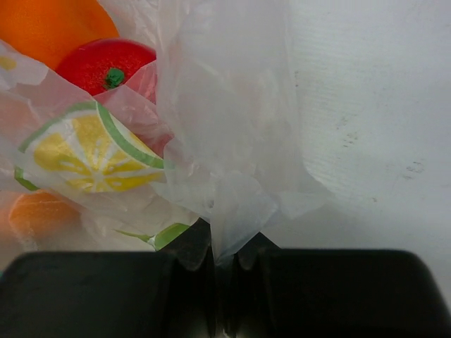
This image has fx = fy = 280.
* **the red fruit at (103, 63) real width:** 3 cm.
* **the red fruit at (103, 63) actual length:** 5 cm.
